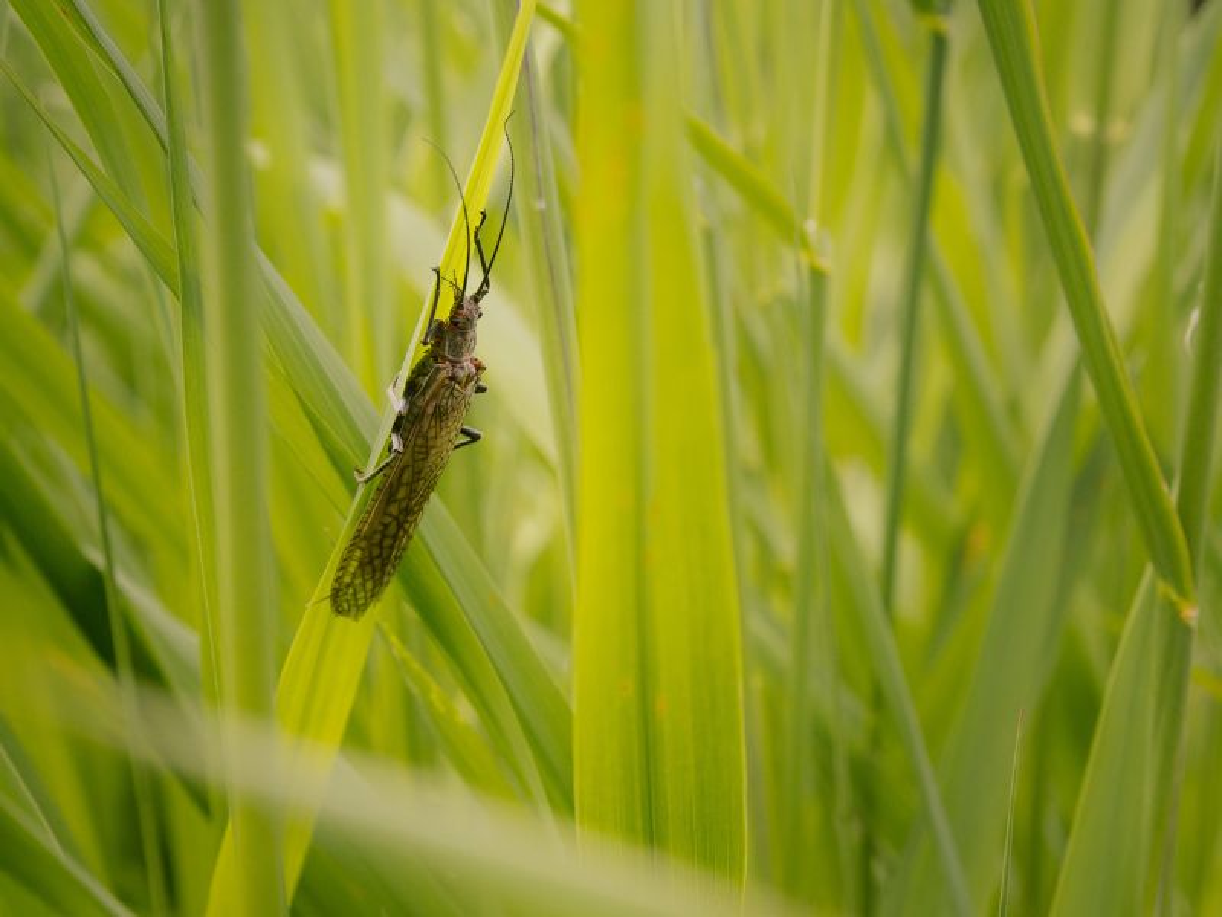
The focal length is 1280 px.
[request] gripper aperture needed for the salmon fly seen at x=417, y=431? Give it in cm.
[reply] Close to 1 cm.
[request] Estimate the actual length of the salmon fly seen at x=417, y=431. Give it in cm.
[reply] 6 cm end to end.
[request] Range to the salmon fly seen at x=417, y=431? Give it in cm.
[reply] I'd say 16 cm.
